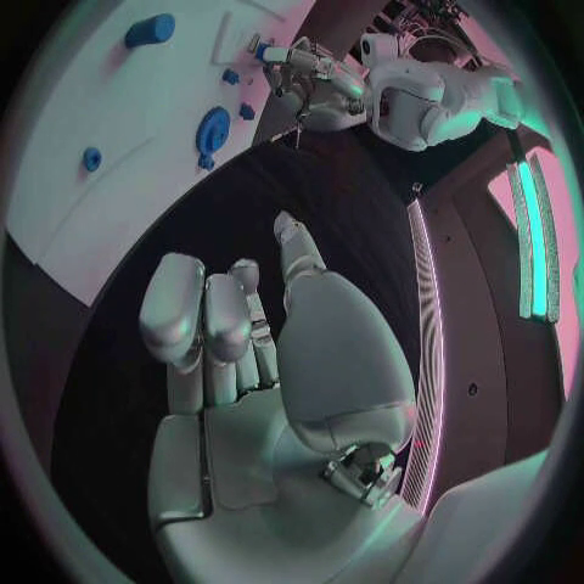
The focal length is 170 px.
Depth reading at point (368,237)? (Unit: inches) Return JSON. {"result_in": 43.6}
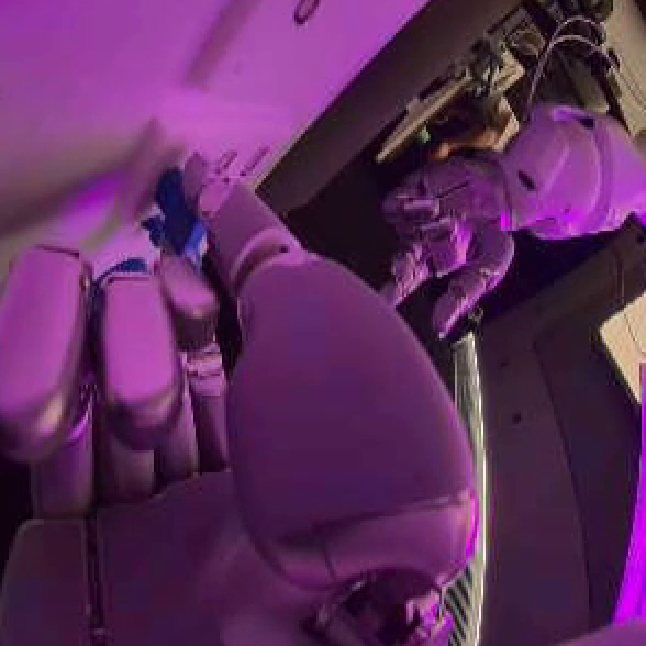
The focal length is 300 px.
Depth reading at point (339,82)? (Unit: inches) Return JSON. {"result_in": 7.2}
